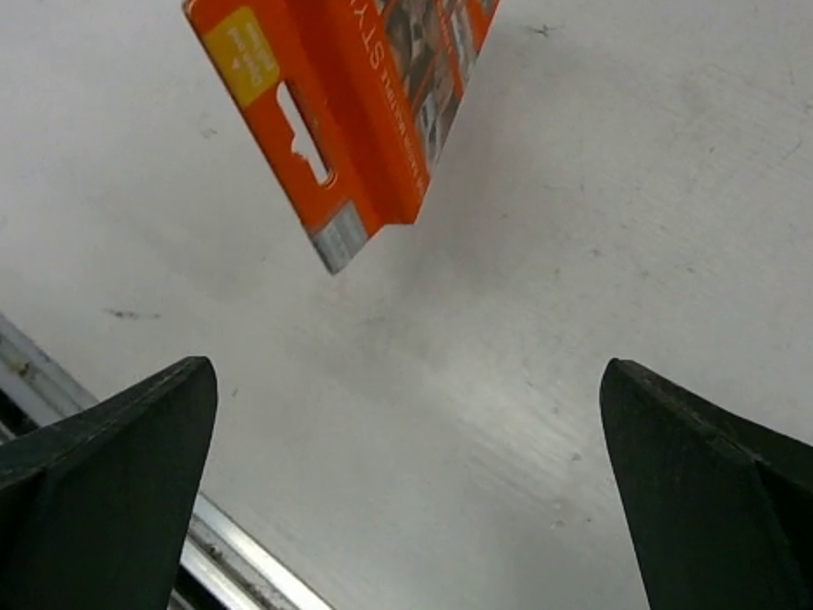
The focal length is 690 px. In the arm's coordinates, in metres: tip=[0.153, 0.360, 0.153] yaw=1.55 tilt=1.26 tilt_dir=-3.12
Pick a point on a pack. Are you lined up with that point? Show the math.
Pack: pixel (360, 54)
Spot straight below the gripper: (452, 456)
Gap right in the image ≈ -0.009 m
Gap up in the image ≈ 0.079 m
Image right, in the arm's axes = (cos(yaw), sin(yaw)) = (cos(1.55), sin(1.55)) = (0.021, 1.000)
Image up, in the arm's axes = (-sin(yaw), cos(yaw)) = (-1.000, 0.021)
Move = gap right · image right + gap up · image up = -0.009 · (0.021, 1.000) + 0.079 · (-1.000, 0.021) = (-0.079, -0.007) m
Goal = tip + move = (0.153, 0.360) + (-0.079, -0.007) = (0.074, 0.353) m
Distance to move = √((-0.079)² + (-0.007)²) = 0.079 m
Lined up (within 0.02 m)? 0.079 ≥ 0.02, so no
